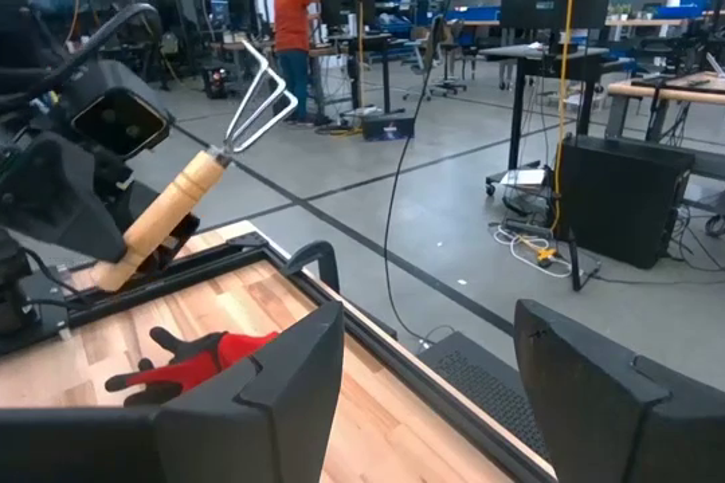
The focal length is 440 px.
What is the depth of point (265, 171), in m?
3.982
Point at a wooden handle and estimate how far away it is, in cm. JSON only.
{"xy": [163, 215], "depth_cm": 23.5}
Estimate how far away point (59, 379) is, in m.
0.541
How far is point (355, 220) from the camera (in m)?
2.977
